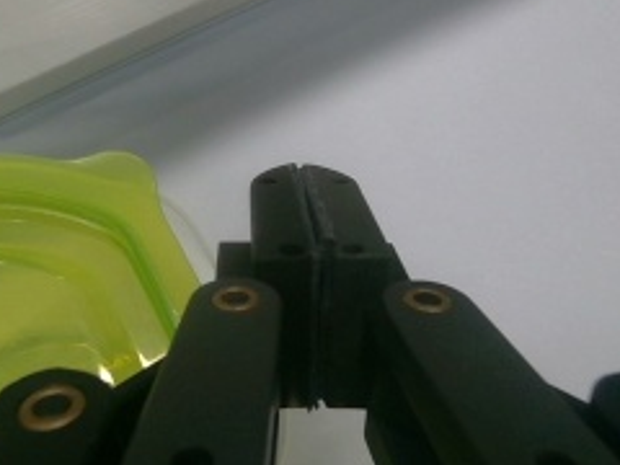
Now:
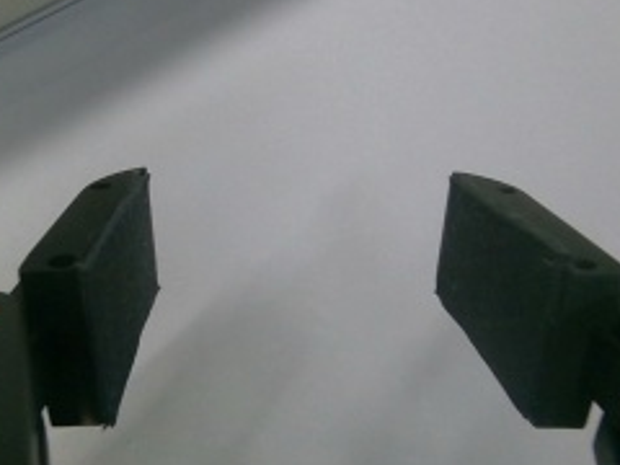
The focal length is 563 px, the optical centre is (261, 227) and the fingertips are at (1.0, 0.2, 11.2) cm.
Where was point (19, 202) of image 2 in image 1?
[187, 197]
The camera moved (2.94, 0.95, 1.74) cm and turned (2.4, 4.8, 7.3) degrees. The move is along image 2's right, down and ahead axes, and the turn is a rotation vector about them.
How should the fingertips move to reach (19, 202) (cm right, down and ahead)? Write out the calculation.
In image 1: (187, 197)
Lens distortion: small
Corrected for the turn = (187, 197) rotated by (-2.4, -4.8, -7.3) degrees = (137, 233)
Disparity in x = 137 - 19 = 118 px
Pixels from centre = 137 - 261 = -124 px
Depth = (focal length × move right - pixels from centre × move ahead) / disparity = (563 × 2.94 - (-124) × 1.74) / 118 = (1655.22 - (-215.76)) / 118 = 1870.98 / 118 = 15.9 cm
Right of the camera = (x - centre x) × depth / focal length = (19 - 261) × 15.9 / 563 = -6.8 cm
Down from the camera = (y - centre y) × depth / focal length = (202 - 227) × 15.9 / 563 = -0.7 cm
From the fingertips = (right, down, depth) - fingertips = (-6.8, -0.7, 15.9) - (1.0, 0.2, 11.2) = (-7.8, -0.9, 4.7) cm
Would the fingertips close on that exact spot? no
